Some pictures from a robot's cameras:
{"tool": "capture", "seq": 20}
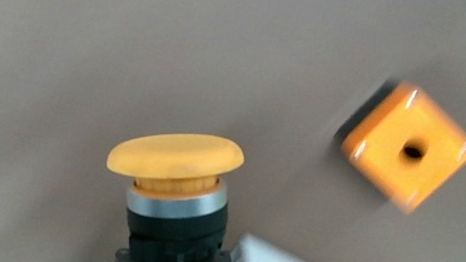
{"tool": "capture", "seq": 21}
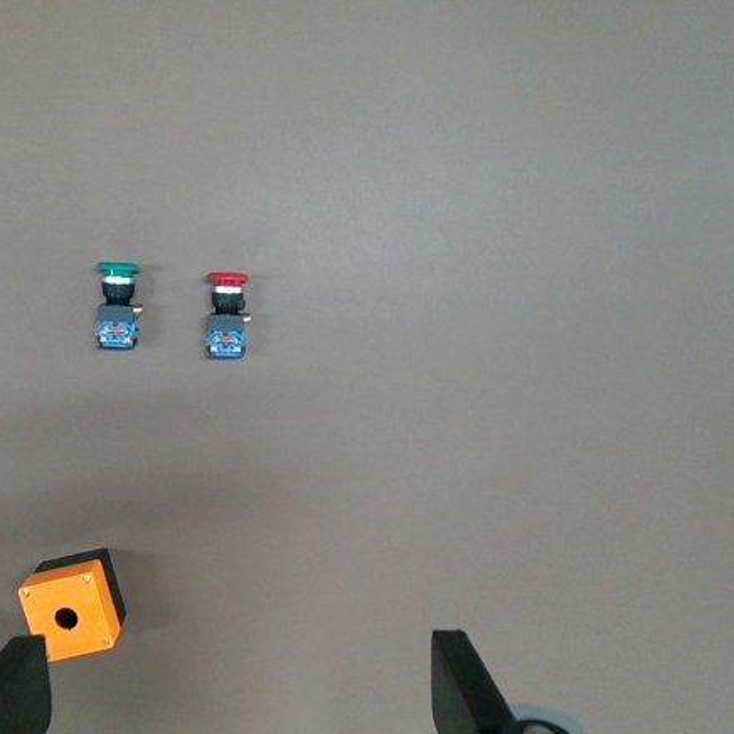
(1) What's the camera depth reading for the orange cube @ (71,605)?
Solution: In this image, the depth of the orange cube @ (71,605) is roughly 609 mm.
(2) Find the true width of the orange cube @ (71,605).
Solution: The orange cube @ (71,605) is roughly 86 mm across.
